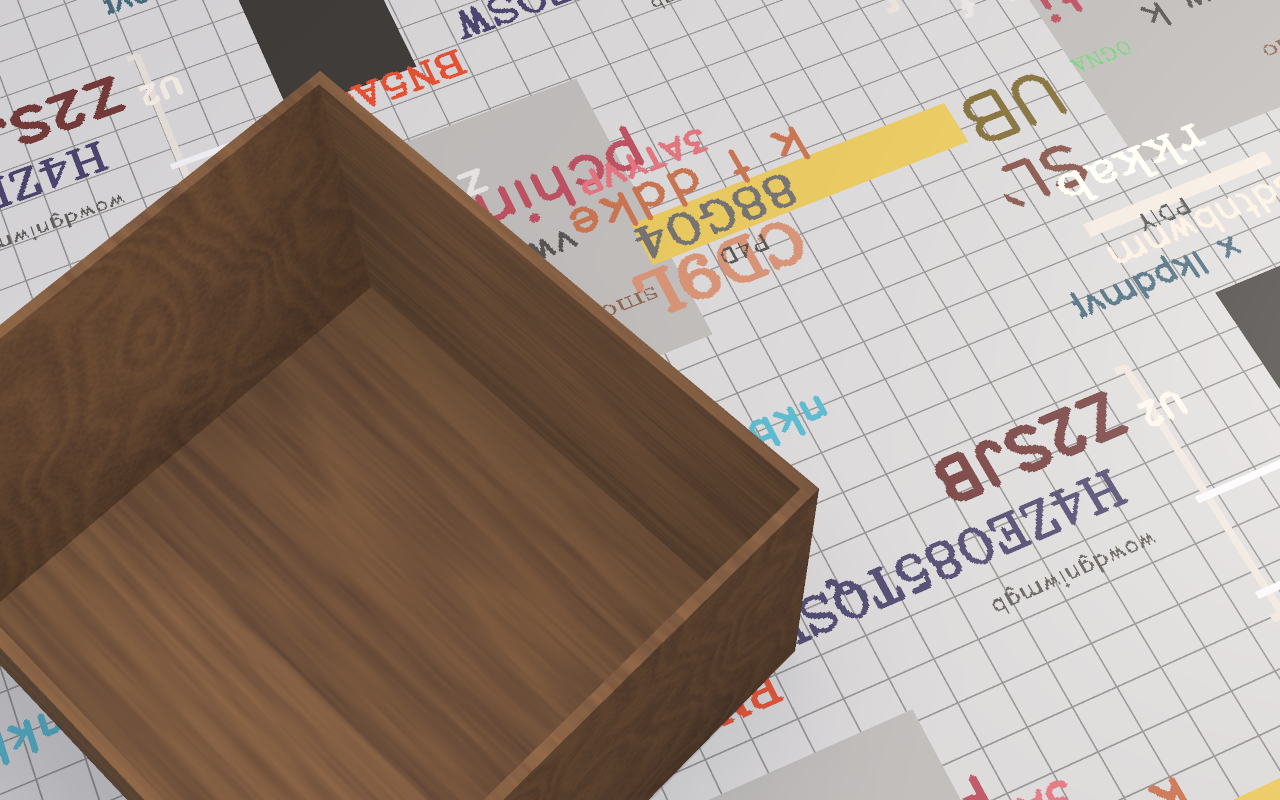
Looking through the camera, the point at 845,470 is about 0.46 m away.
Measured from the camera, the point at 656,522 is 0.44 m away.
The image puts the point at 562,627 at a depth of 0.44 m.
Depth comparison of the point at 560,442 and the point at 9,653: the farther is the point at 560,442.
